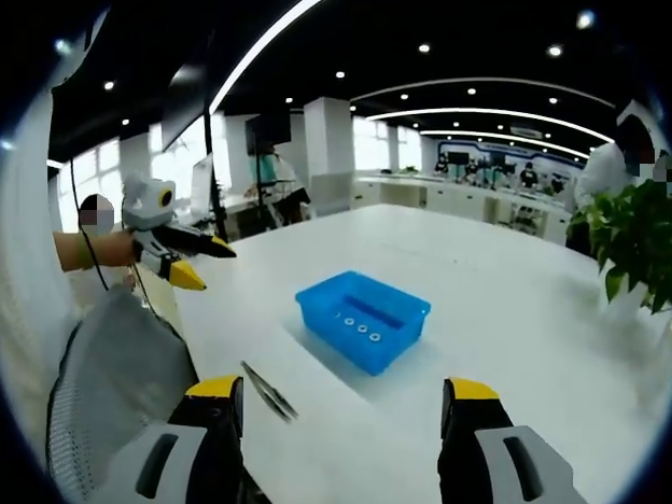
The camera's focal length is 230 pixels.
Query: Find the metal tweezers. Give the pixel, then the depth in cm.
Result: x=270, y=392, 22.5 centimeters
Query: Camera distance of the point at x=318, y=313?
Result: 30.1 centimeters
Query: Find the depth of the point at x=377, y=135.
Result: 549.9 centimeters
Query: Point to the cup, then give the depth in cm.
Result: not in frame
